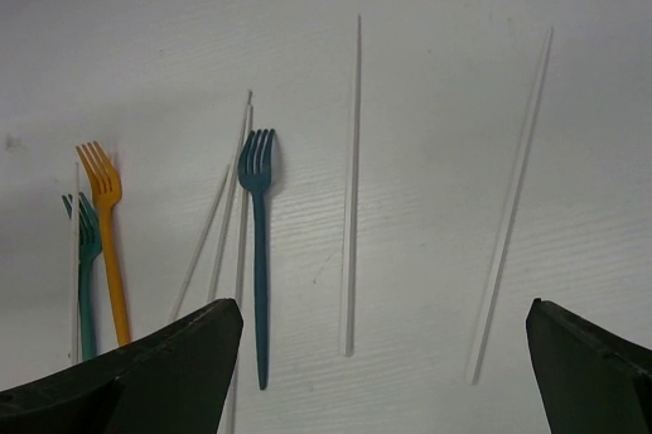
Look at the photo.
Q1. The blue fork @ (260, 263) within 30 centimetres of the fingers' ends? True or false?
A1. True

